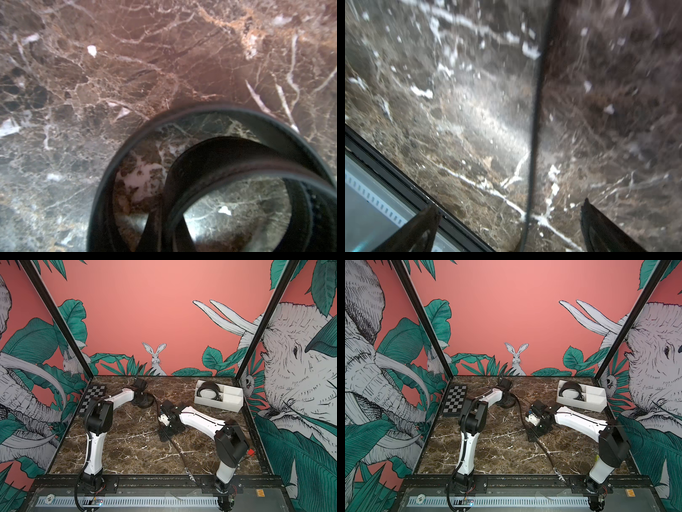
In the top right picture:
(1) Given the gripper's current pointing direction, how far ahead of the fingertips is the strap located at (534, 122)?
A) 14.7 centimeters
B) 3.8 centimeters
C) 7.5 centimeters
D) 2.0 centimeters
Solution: C) 7.5 centimeters
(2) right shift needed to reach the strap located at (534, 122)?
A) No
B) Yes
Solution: B) Yes
